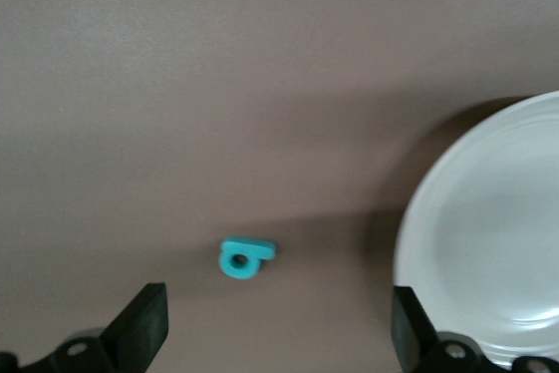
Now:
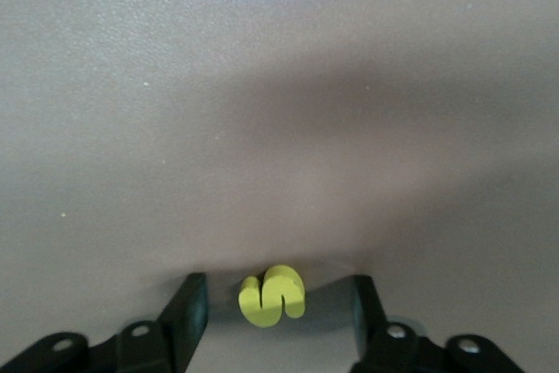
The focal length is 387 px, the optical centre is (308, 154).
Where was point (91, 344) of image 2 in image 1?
on the gripper
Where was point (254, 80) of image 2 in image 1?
[83, 238]
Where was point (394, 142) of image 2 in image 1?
[160, 279]
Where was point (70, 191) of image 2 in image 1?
out of view
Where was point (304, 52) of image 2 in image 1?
[111, 228]
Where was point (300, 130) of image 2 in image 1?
[107, 267]
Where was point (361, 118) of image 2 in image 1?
[141, 265]
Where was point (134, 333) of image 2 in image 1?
on the gripper
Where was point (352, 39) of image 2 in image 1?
[137, 225]
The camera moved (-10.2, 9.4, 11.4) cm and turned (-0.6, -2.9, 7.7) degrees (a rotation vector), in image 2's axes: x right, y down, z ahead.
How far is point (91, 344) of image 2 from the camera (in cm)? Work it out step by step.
Match in image 1: it moves with the camera, so can't triangulate
Depth by eye ≈ 15.9 cm
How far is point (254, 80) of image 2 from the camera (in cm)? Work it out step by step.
Match in image 1: (83, 238)
Lens distortion: small
With the camera's turn undone = (83, 238) rotated by (0.6, 2.9, -7.7) degrees = (121, 259)
Parallax in y = 259 - 80 = 179 px
Pixels from centre = 259 - 154 = 105 px
Depth = (focal length * move down - pixels from centre * move ahead) / parallax = (387 * 9.4 - 105 * 11.4) / 179 = (3637.8 - 1197) / 179 = 2440.8 / 179 = 13.6 cm
